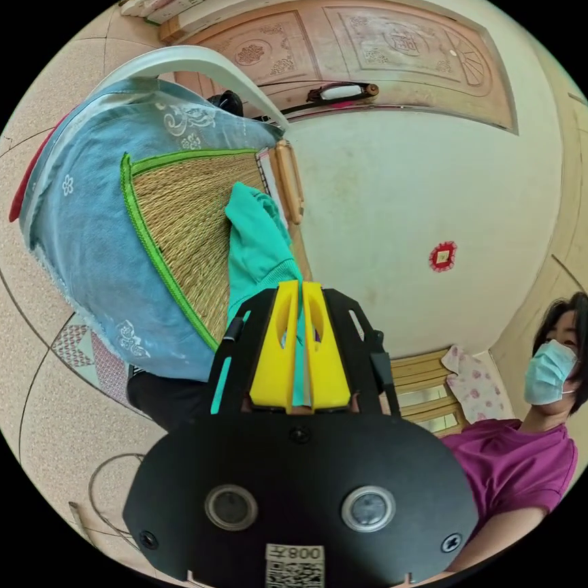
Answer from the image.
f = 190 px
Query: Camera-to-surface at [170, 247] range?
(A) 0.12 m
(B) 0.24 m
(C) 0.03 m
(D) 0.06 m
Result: (B)
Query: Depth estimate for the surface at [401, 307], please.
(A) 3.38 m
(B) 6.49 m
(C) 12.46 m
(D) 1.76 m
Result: (D)
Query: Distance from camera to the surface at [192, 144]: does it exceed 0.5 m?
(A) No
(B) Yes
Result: (A)
